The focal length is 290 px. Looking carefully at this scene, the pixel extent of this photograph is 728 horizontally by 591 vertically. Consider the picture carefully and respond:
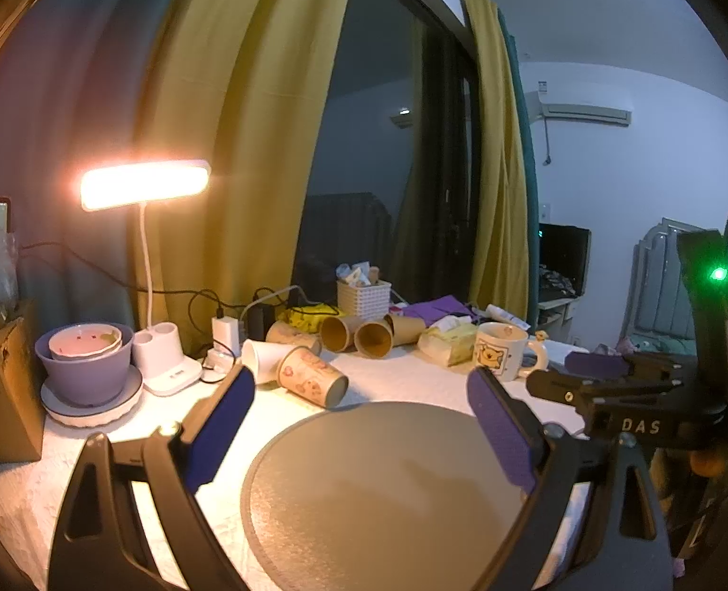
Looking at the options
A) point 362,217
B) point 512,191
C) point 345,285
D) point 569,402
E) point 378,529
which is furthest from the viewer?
point 512,191

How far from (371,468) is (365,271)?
47.7 centimetres

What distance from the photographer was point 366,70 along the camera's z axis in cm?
87.4

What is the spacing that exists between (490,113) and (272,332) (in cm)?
128.9

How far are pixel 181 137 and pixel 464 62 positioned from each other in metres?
1.56

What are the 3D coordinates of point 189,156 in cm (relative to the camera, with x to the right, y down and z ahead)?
(-28.2, -22.6, 37.0)

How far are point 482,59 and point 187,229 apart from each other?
148.7cm

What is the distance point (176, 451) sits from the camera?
6.7 centimetres

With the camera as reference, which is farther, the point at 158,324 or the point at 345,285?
the point at 345,285

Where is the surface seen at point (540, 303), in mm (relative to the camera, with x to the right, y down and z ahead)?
(857, 39, 1227)

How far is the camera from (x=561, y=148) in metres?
1.71

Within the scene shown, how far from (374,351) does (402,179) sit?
90.8 cm

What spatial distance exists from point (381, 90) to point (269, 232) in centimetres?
87.8

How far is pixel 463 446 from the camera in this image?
11.89 inches

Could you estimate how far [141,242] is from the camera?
0.32 m

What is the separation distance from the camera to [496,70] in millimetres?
1007

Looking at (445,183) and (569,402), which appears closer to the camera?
(569,402)

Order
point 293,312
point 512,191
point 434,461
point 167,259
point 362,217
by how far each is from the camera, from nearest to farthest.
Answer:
point 434,461 → point 167,259 → point 293,312 → point 362,217 → point 512,191

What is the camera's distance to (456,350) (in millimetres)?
521

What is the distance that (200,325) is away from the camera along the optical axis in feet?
1.48

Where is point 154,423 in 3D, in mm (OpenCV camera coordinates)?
(-261, 162, 270)

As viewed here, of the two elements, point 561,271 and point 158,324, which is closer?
point 158,324

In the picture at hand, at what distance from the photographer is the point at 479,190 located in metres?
1.17
